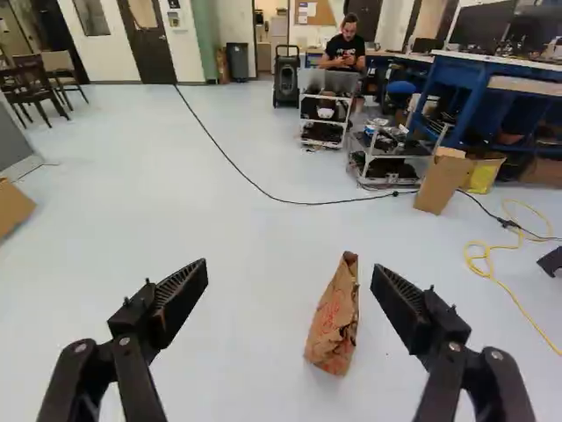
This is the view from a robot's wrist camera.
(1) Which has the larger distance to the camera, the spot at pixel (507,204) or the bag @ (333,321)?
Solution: The spot at pixel (507,204) lies farther out.
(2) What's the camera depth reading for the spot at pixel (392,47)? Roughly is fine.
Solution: Roughly 5.3m.
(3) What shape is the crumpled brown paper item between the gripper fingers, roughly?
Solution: Long and tapered toward the top
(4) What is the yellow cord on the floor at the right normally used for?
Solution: Carrying electrical power
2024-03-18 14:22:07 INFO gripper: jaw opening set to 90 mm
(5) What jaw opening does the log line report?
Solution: The log reports a jaw opening of 90 mm.
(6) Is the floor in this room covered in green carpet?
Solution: No, the floor is smooth and pale.
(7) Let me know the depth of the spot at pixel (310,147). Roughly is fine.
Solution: Roughly 2.5m.
